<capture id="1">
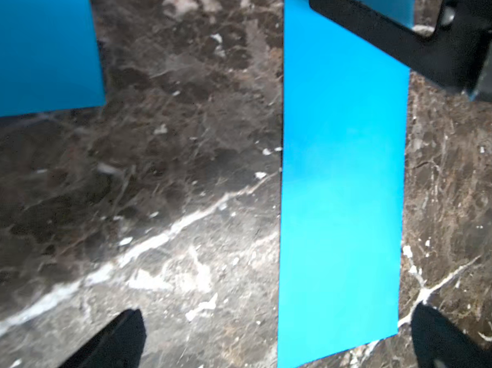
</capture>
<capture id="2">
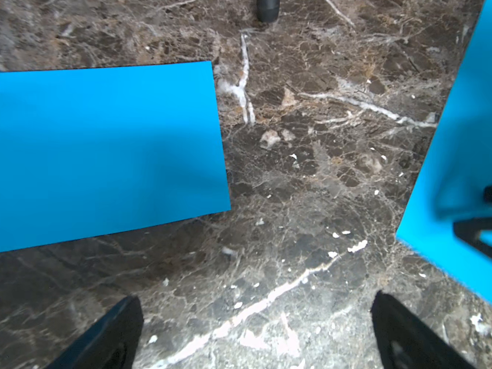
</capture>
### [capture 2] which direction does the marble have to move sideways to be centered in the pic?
left

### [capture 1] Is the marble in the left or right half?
left

